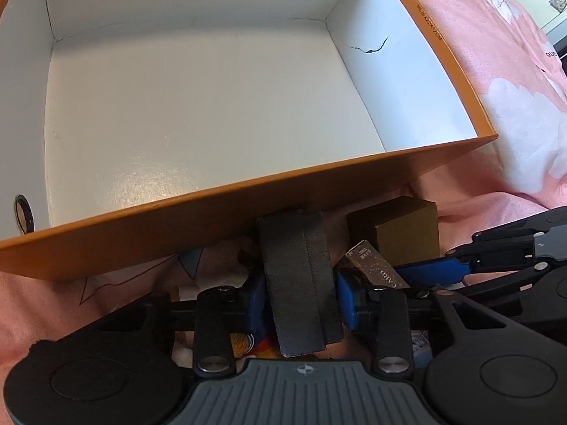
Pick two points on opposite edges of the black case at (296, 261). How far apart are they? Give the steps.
Actual size ≈ 6.9 cm
Edge pixels: (287, 212), (313, 353)
Size in the image = sqrt((313 - 287)^2 + (353 - 212)^2) = 143 px
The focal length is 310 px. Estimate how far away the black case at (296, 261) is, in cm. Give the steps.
Distance = focal length * actual size / size in the image = 310 * 6.9 / 143 = 15.0 cm
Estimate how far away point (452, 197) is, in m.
0.269
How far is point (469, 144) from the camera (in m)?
0.166
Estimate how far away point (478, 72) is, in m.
0.237
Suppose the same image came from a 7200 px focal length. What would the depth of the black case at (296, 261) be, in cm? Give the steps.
Distance = focal length * actual size / size in the image = 7200 * 6.9 / 143 = 347.4 cm
